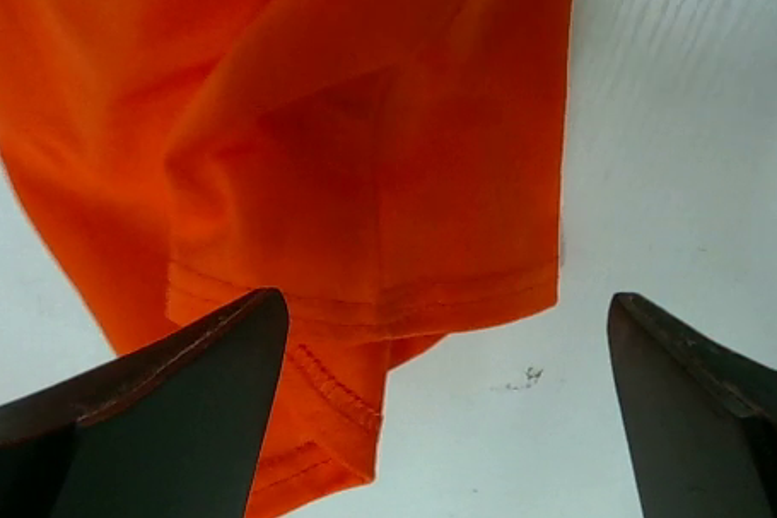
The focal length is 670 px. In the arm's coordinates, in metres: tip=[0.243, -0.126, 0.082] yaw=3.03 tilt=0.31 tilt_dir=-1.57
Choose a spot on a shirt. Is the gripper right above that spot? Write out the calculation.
Shirt: at (309, 115)
Spot straight below the gripper: (457, 209)
Gap right in the image ~ -0.036 m
Gap up in the image ~ 0.028 m
Image right, in the arm's axes = (cos(yaw), sin(yaw)) = (cos(3.03), sin(3.03)) = (-0.994, 0.111)
Image up, in the arm's axes = (-sin(yaw), cos(yaw)) = (-0.111, -0.994)
Move = gap right * image right + gap up * image up = -0.036 * (-0.994, 0.111) + 0.028 * (-0.111, -0.994) = (0.033, -0.032) m
Goal = tip + move = (0.243, -0.126) + (0.033, -0.032) = (0.276, -0.158) m
Length of the move = sqrt(0.033**2 + (-0.032)**2) = 0.046 m
Lined up (within 0.02 m)? 0.046 >= 0.02, so no
